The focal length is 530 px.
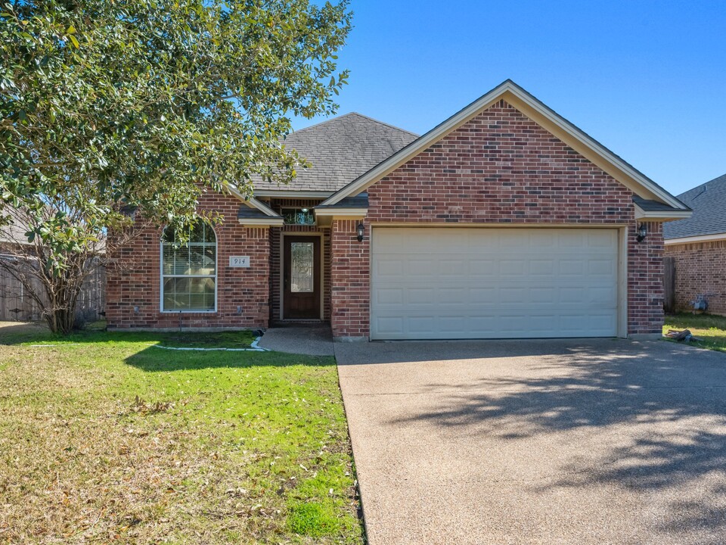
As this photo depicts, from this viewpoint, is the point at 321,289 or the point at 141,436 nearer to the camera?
the point at 141,436

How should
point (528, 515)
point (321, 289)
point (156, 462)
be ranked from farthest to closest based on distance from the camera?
1. point (321, 289)
2. point (156, 462)
3. point (528, 515)

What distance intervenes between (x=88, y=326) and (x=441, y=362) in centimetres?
926

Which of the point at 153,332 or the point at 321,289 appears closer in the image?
the point at 153,332

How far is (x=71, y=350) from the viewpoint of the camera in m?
9.53

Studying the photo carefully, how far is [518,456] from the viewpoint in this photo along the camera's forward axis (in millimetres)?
4433

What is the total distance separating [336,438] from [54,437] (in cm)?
260

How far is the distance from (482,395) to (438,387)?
64 centimetres

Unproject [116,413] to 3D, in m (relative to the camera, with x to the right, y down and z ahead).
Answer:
(-2.63, 1.50, 5.62)

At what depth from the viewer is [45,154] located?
18.7ft

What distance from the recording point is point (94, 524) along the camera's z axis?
3318 mm

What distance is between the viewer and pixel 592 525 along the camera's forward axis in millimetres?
3314

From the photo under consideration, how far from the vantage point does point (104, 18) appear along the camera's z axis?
6.06m

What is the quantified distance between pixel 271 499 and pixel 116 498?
1087 millimetres

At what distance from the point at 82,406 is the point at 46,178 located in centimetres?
280

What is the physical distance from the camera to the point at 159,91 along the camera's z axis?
5.93 metres

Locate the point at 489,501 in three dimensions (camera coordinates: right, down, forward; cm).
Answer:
(87, 157, 365)

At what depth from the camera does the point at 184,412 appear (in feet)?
18.6

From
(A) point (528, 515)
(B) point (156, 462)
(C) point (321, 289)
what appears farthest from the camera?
(C) point (321, 289)

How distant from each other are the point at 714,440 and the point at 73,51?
22.6 ft

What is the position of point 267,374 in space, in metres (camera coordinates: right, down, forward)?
(-1.36, 1.45, 7.53)

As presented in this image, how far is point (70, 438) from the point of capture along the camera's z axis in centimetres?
484

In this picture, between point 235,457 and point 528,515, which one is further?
point 235,457
